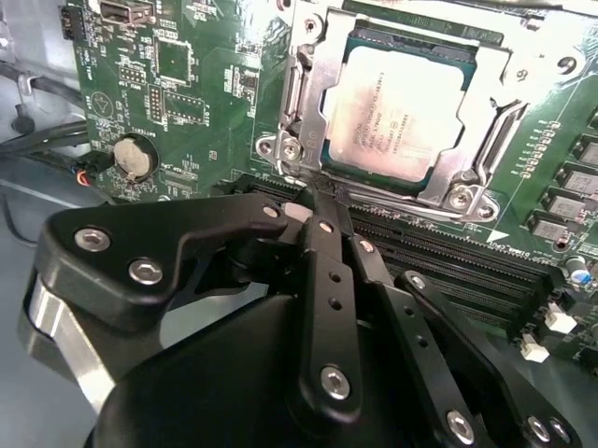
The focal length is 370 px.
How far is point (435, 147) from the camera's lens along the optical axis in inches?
5.24

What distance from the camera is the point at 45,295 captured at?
69 millimetres

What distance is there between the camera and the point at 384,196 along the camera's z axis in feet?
0.503

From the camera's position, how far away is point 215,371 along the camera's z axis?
62mm

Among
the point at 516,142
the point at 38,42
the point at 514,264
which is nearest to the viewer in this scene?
the point at 516,142

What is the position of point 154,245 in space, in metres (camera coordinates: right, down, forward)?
(-0.029, 0.005, 0.076)

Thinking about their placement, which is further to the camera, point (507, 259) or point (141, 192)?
point (141, 192)

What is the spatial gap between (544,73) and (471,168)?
0.120 feet

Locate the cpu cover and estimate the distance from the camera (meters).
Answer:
(301, 104), 0.140 meters

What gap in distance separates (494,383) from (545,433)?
0.044ft

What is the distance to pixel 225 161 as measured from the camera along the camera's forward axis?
0.171m

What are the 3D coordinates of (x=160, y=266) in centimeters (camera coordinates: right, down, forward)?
(-2.7, 0.9, 7.2)

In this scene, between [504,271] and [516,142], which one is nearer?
[516,142]

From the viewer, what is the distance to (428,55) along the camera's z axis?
0.391 feet

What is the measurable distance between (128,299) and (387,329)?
0.057 m

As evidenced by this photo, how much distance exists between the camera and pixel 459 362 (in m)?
0.097

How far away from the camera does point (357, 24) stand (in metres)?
0.122
